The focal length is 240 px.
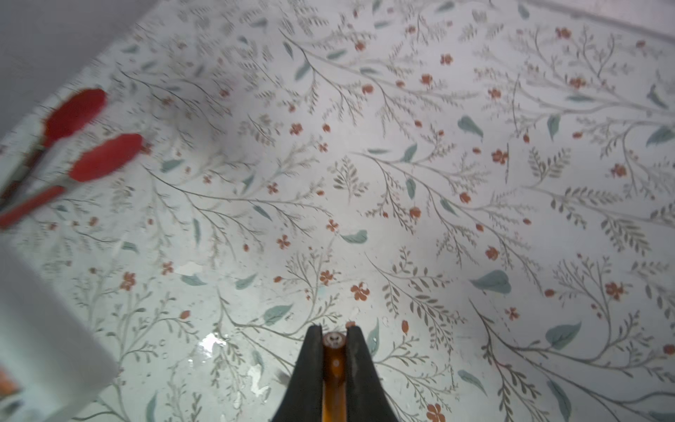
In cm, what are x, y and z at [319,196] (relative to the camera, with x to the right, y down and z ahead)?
(-1.8, -0.9, 26.7)

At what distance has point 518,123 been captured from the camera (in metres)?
0.266

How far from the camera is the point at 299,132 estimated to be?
0.300 meters

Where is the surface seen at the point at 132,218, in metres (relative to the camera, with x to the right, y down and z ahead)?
(-0.248, 0.016, 0.288)

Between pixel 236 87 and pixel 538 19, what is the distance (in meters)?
0.419

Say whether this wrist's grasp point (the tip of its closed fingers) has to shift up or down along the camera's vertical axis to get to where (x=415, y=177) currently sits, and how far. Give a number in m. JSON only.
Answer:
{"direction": "up", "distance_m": 0.078}

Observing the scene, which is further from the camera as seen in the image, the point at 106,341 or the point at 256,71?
the point at 256,71

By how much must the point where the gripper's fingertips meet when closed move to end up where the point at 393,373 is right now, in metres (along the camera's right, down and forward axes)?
(0.051, 0.086, 0.109)

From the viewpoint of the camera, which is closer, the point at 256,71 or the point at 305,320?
the point at 305,320

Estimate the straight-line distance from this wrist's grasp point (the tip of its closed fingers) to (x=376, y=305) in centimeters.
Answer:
13.9

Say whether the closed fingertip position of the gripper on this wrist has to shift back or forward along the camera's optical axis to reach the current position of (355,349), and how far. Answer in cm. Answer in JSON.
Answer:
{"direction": "back", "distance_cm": 1.7}

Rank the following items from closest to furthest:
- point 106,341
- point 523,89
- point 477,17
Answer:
point 106,341
point 523,89
point 477,17

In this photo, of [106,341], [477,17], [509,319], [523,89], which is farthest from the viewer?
[477,17]

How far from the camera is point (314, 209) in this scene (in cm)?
26.2

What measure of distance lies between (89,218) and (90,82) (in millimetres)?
240

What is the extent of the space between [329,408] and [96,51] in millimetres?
682

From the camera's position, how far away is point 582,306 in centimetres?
20.2

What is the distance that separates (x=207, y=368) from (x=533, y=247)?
0.325 meters

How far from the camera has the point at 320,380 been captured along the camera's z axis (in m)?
0.067

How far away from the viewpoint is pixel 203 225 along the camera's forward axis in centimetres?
27.2

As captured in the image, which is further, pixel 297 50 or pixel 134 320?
pixel 297 50

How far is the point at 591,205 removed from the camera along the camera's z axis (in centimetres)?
22.8

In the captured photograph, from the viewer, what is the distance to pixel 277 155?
292 millimetres

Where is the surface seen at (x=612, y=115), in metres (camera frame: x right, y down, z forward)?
(0.300, -0.090, 0.255)

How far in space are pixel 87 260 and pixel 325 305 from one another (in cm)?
28.7

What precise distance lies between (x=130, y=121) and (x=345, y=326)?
39.7 cm

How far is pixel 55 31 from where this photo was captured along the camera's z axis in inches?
15.98
